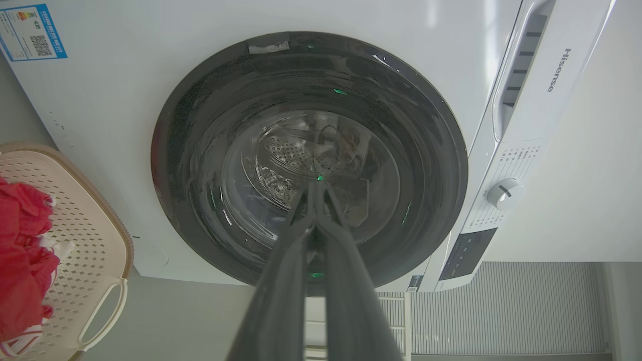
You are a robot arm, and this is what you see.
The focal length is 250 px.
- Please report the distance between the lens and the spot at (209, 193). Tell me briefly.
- 17in, roughly.
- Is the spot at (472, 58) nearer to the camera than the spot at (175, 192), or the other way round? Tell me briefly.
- The nearer one is the spot at (472, 58).
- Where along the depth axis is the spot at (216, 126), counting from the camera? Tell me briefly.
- Close to 14in.
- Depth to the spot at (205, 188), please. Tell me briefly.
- The camera is 16in from the spot at (205, 188).
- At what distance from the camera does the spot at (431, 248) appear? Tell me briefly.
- Depth: 18in.
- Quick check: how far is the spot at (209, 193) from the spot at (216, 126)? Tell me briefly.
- Approximately 5in.
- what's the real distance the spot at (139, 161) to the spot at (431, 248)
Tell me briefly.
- About 22in, straight-line.
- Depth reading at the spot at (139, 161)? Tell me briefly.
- Approximately 17in.
